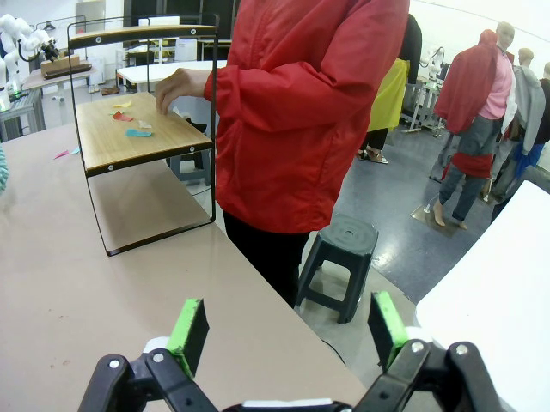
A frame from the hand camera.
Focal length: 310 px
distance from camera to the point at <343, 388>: 1ft
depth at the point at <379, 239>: 7ft
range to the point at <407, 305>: 5ft
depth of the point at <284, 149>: 2ft
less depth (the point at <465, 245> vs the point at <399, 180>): the point at <465, 245>
